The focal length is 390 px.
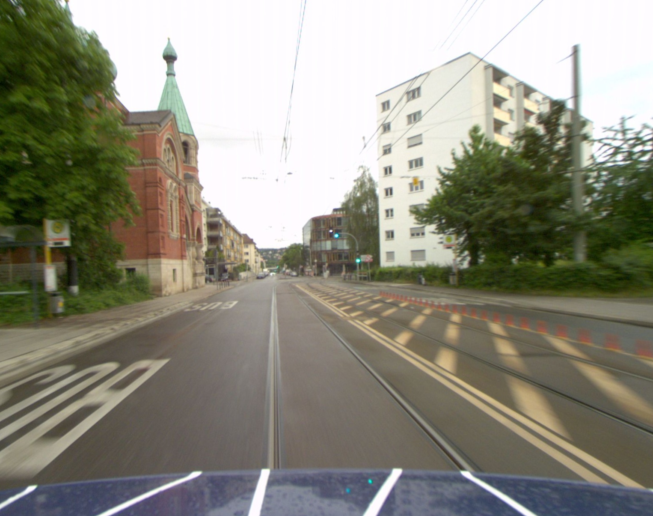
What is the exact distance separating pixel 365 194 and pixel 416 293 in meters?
33.0

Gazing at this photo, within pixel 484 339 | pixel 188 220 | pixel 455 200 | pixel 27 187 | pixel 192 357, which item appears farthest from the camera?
pixel 188 220

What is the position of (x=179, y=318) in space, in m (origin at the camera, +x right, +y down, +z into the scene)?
(-5.72, 2.33, 14.13)

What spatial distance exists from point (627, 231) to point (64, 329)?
29.2 meters

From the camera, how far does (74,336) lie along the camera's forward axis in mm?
9226

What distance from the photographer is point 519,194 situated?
20199 millimetres

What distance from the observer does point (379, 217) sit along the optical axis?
5772 centimetres

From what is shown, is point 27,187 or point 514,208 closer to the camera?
point 27,187

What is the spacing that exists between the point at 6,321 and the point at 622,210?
30.8 metres

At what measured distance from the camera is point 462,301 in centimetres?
2018

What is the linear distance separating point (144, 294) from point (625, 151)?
3097 cm

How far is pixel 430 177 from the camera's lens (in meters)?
48.6

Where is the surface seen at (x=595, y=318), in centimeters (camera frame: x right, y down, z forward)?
(760, 180, 1266)

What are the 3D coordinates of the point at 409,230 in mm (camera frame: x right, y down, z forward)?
(9583, -3270, 50611)

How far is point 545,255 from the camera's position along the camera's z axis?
66.7 ft

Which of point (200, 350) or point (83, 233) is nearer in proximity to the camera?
point (200, 350)

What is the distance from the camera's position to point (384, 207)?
53219 millimetres

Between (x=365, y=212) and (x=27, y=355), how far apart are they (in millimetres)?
51990

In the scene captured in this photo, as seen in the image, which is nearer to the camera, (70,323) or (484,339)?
(484,339)

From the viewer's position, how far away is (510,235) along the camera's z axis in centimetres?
2034

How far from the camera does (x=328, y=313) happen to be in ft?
46.7

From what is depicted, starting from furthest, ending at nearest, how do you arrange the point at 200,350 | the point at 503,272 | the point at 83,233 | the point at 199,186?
the point at 199,186 → the point at 503,272 → the point at 83,233 → the point at 200,350

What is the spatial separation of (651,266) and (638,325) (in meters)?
12.1
